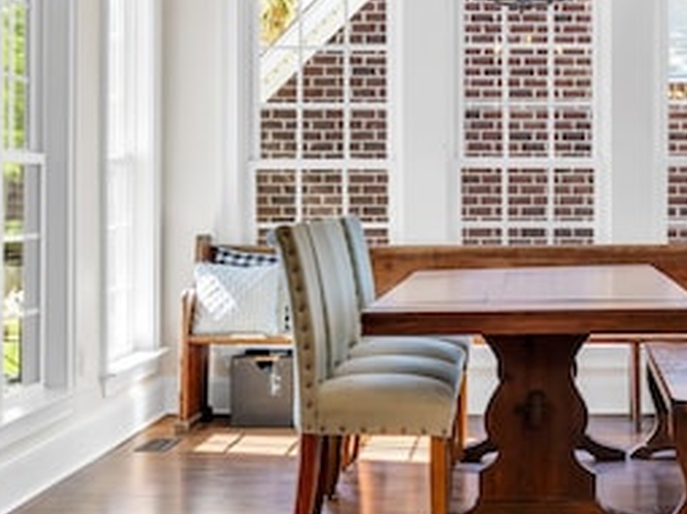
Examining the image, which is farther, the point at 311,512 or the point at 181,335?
the point at 181,335

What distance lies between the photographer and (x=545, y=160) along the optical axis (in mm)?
7522

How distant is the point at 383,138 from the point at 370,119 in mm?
115

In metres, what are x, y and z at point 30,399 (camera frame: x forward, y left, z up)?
(5.87, 1.14, -0.52)

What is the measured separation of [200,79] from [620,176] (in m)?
2.11

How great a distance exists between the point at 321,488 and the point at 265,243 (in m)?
2.41

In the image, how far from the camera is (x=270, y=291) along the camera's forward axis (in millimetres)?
7205

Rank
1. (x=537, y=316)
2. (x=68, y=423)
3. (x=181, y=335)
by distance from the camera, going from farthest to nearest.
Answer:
(x=181, y=335), (x=68, y=423), (x=537, y=316)

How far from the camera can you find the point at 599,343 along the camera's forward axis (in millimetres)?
7151

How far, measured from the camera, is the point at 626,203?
7.43m

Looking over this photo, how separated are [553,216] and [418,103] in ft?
2.85

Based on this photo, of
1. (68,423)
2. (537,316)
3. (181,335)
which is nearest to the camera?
(537,316)

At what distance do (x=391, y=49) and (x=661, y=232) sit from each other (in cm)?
160

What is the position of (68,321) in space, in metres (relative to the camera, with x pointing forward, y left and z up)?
(6.04, 1.04, -0.24)

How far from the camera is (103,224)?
21.3 ft

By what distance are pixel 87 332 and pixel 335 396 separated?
6.28ft

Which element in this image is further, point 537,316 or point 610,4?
point 610,4

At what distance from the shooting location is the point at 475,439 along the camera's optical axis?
677 centimetres

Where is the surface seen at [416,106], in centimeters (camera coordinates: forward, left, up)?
(750, -35, 74)

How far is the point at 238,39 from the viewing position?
7.57 metres

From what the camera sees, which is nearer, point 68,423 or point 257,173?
point 68,423

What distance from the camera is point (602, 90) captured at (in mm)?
7452

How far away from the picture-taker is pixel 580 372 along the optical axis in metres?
7.37
